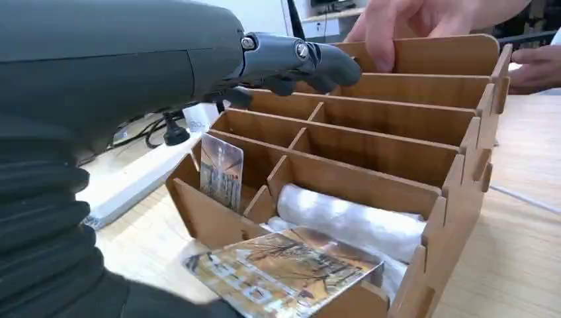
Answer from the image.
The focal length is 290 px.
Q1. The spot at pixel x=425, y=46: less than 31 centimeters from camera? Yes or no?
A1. Yes.

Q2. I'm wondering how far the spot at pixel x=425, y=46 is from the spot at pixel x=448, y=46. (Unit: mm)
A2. Around 15 millimeters, point to point.

